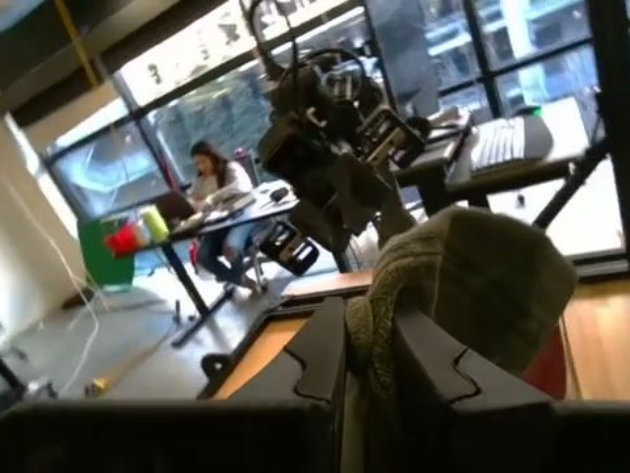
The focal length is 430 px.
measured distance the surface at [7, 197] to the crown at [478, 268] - 577 cm
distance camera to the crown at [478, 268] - 13 cm
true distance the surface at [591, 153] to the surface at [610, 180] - 7 cm
